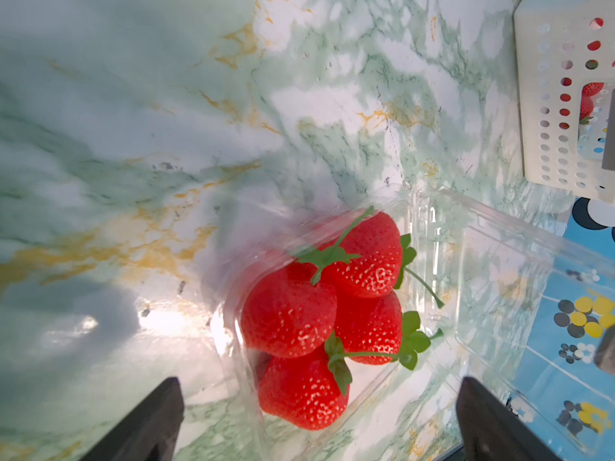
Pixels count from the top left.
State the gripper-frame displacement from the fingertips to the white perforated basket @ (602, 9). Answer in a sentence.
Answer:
Go 0.188 meters right, 0.107 meters up and 0.178 meters forward.
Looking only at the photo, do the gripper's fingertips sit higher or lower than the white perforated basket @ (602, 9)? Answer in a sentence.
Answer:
The gripper's fingertips are lower in the photo.
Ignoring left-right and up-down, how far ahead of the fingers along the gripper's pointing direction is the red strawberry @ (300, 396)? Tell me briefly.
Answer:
0.024 meters in the pointing direction.
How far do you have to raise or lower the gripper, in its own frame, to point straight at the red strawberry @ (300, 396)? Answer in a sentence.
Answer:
That's 0.034 meters down, gripper frame.
